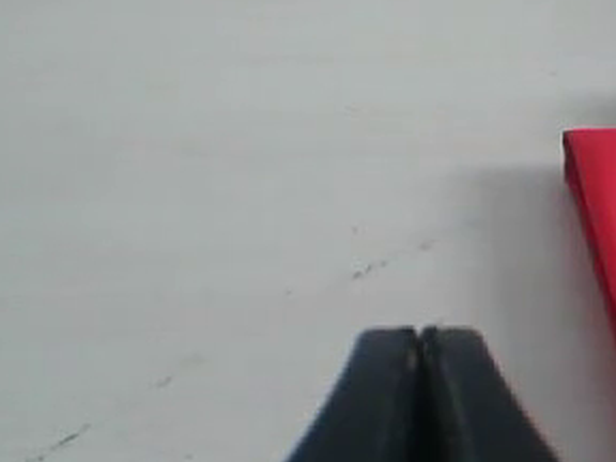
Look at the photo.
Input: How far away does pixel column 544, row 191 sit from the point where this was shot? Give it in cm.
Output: ~40.4 centimeters
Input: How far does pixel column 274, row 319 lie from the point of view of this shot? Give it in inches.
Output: ~14.4 inches
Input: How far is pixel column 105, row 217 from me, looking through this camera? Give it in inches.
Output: ~16.3 inches
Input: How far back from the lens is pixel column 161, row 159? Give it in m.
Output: ~0.440 meters
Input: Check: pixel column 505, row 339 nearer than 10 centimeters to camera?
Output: nope
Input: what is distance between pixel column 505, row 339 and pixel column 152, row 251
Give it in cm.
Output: ~13.4 centimeters
